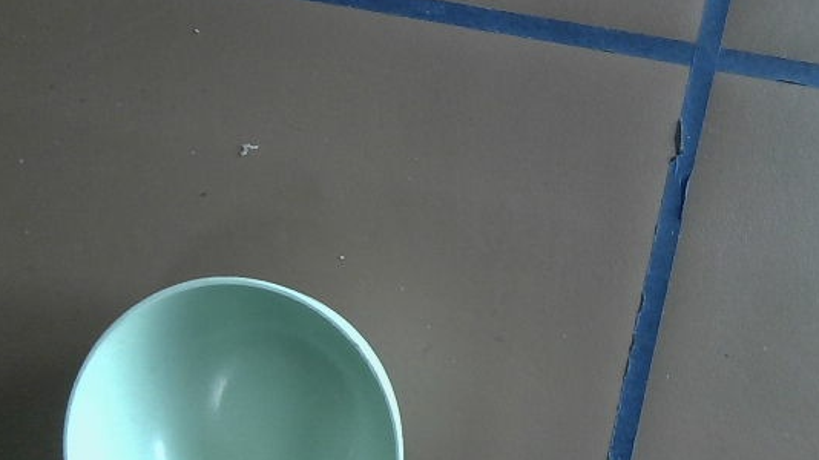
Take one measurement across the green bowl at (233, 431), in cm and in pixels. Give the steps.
Real span: about 13.2 cm
Edge pixels: (65, 438), (401, 438)
Span in the image = 401 - 65 = 336 px
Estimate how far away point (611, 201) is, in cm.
30.6
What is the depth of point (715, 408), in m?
0.30
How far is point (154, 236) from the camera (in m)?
0.33
